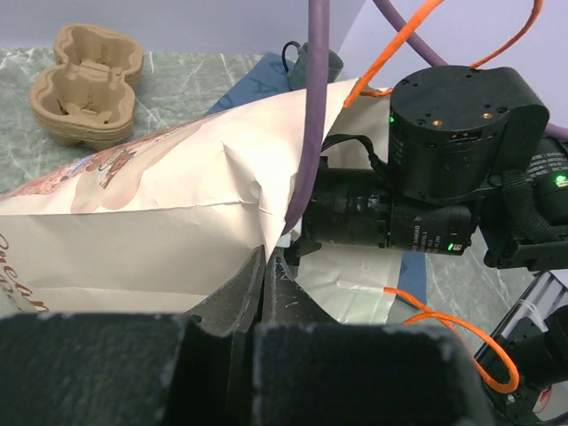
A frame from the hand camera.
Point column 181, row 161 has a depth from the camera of 16.6 centimetres.
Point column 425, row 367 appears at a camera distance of 3.1 centimetres.
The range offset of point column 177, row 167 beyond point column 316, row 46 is 5.4 centimetres.
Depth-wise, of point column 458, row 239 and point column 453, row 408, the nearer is point column 453, row 408.
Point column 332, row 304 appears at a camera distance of 27.8 centimetres.
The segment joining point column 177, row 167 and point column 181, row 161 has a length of 0.4 centimetres.
